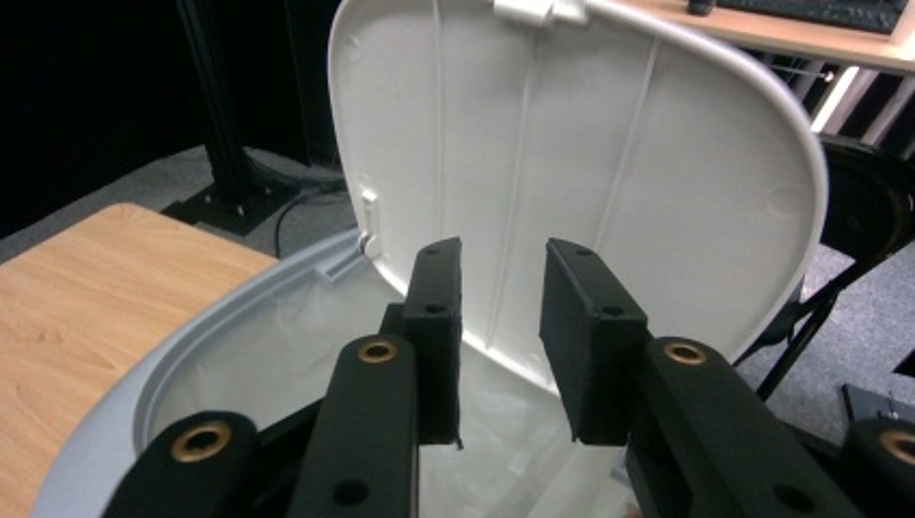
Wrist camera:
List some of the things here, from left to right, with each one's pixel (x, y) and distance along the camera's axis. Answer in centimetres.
1. black metal stand: [244, 191], 159.3 cm
2. gray trash bin: [508, 128], 14.9 cm
3. white plastic lid: [657, 147], 12.2 cm
4. black chair: [870, 214], 57.8 cm

